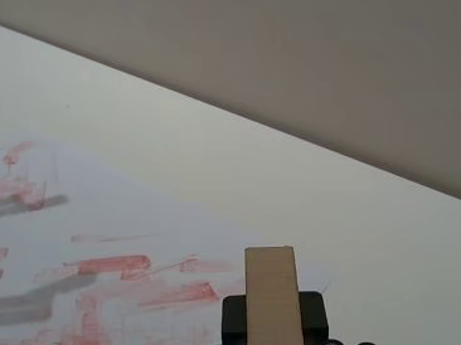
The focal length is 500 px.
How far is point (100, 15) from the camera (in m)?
0.538
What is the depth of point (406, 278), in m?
0.305
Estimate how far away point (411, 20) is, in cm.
36.1
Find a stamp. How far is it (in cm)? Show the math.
Pixel: (272, 314)
Endpoints: (245, 328), (302, 324)
Size in the image = √((302 - 245)² + (328 - 324)²) = 57 px
True size ≈ 1.7 cm
Distance = focal length × true size / size in the image = 500 × 1.7 / 57 = 14.9 cm
